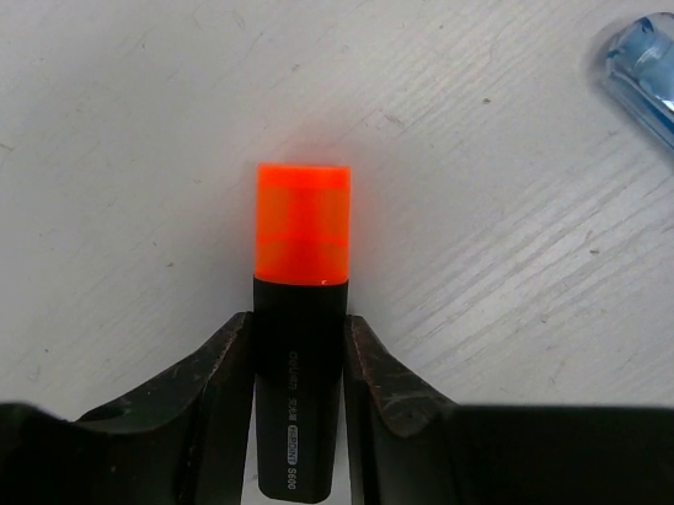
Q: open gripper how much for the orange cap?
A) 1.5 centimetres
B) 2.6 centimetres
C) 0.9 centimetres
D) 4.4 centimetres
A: B
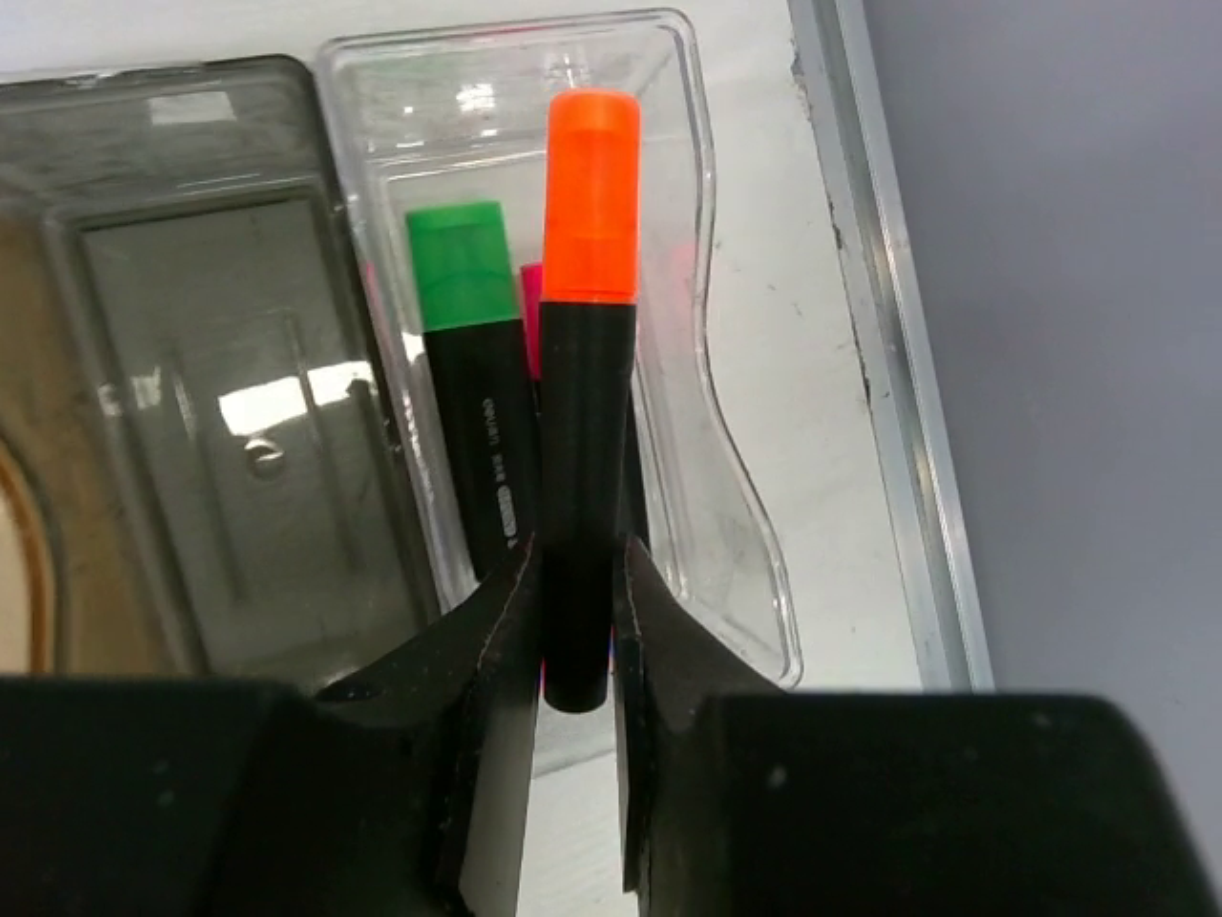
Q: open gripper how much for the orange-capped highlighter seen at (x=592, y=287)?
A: 1.4 centimetres.
